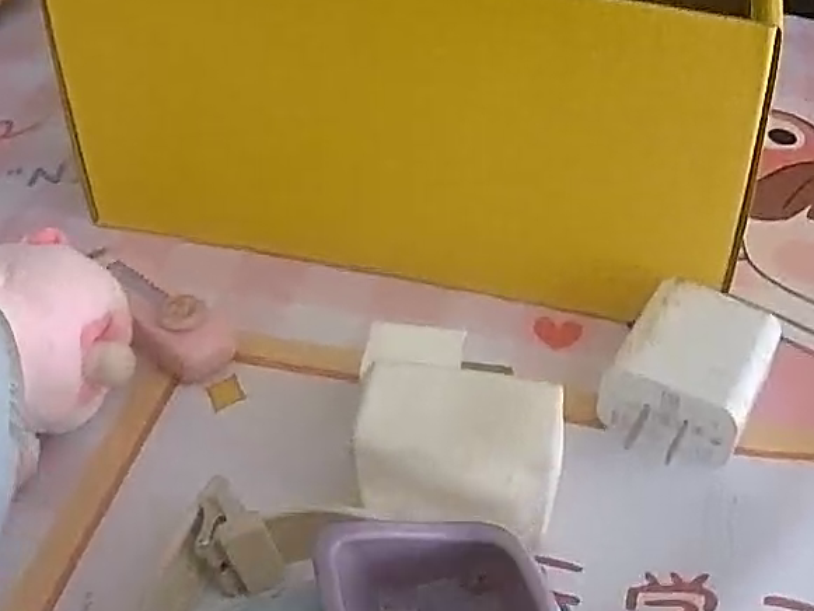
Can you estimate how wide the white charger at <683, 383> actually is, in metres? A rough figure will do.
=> 0.04 m wide.
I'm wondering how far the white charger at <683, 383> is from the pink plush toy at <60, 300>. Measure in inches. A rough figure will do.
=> Best guess: 7 in.
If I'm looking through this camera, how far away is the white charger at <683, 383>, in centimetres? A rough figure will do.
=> The white charger at <683, 383> sits about 29 cm away.
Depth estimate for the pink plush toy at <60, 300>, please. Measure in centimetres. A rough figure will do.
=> About 29 cm from the camera.
